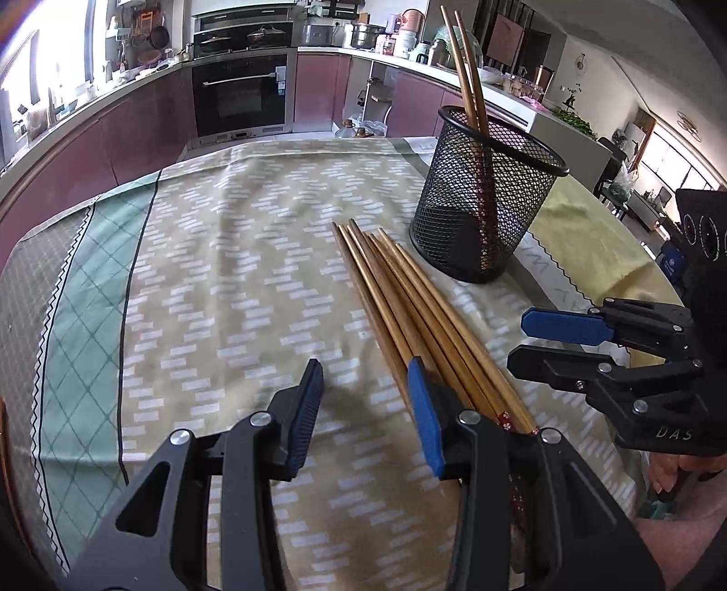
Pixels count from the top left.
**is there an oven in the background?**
yes, there is

**Determine the additional camera distance of pixel (332, 218) over the tabletop located at (218, 272). Reply in plain English.**
Relative to the tabletop located at (218, 272), pixel (332, 218) is further back by 48 millimetres.

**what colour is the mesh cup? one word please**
black

**Let me know the depth of the loose chopsticks located at (409, 309). Reply in plain English.**
The loose chopsticks located at (409, 309) have a depth from the camera of 156 millimetres.

**distance from camera to pixel (530, 369)? Reply in plain English.**
From the viewpoint of this photo, pixel (530, 369) is 116 millimetres away.

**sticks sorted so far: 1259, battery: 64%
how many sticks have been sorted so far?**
1259 sticks have been sorted so far.

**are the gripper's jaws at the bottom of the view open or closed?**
they're open

